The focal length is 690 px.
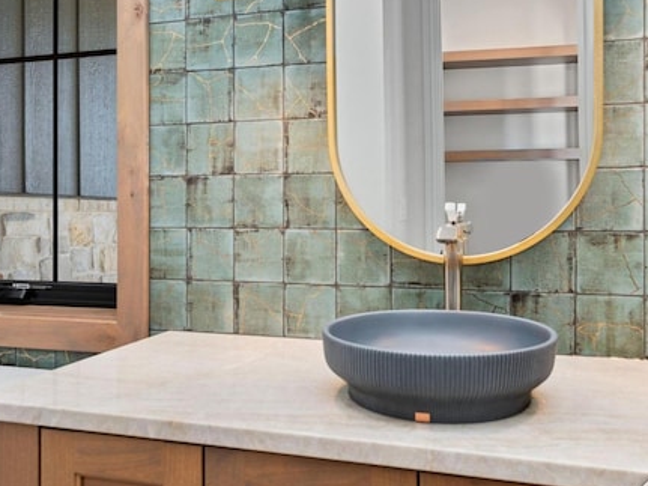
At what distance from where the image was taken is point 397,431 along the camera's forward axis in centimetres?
93

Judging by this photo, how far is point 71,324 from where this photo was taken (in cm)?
170

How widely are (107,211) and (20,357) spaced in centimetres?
44

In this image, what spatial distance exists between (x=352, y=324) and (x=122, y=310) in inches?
27.9

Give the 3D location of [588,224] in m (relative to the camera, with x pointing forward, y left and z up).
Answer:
(1.36, -0.53, 0.04)

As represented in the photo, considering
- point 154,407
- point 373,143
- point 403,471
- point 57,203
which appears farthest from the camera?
point 57,203

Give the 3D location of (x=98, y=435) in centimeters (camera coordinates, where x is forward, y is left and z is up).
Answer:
(104, 34, -29)

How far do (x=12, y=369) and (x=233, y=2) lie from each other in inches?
40.2

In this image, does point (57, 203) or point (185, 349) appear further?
point (57, 203)

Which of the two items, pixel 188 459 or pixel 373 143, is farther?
pixel 373 143

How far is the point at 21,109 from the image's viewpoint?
6.53ft

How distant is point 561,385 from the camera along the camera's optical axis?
115cm

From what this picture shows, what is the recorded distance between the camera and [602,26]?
1317mm

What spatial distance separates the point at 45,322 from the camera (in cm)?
173

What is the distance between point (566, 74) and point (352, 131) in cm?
45

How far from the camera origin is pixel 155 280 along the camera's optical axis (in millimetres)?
1661

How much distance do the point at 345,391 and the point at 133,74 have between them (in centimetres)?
96

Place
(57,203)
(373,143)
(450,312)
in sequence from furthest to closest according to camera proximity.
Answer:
(57,203) > (373,143) > (450,312)

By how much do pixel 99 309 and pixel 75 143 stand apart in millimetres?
476

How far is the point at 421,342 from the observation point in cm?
123

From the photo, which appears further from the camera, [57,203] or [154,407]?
[57,203]

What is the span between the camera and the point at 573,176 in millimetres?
1350

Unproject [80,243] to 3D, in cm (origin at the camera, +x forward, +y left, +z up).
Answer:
(193, 68, 0)
